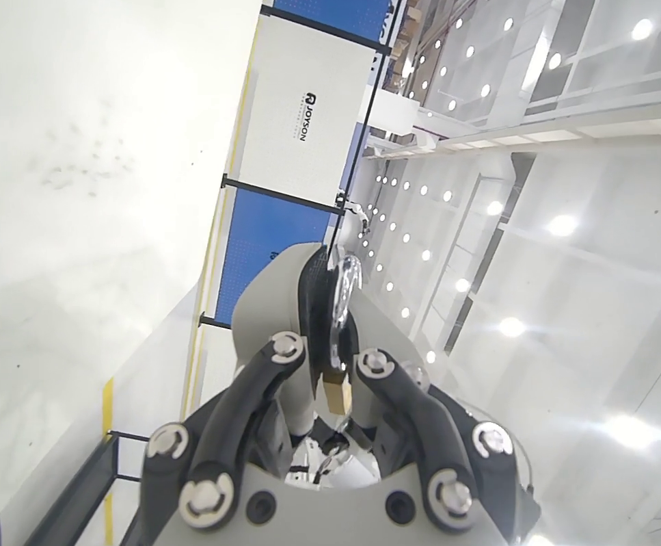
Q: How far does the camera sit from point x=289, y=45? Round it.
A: 271 cm
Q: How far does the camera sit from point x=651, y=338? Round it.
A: 559 cm
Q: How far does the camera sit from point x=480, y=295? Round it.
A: 951 cm
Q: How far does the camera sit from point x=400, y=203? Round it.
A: 1279 cm
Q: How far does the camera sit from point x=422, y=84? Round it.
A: 1275 cm
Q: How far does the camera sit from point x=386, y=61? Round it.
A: 279 cm
